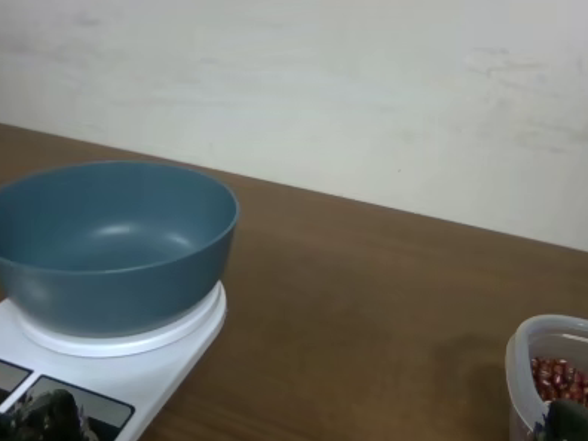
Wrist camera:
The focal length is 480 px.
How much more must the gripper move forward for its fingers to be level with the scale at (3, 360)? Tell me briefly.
It's 0.172 meters.
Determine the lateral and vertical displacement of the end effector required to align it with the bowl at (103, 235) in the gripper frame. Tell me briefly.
Move 0.176 meters to the left and 0.087 meters down.
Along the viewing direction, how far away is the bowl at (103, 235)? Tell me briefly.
The bowl at (103, 235) sits about 0.394 meters away.
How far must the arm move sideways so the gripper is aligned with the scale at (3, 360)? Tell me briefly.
About 0.199 meters to the left.
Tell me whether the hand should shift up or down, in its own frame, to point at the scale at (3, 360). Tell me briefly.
Shift down.
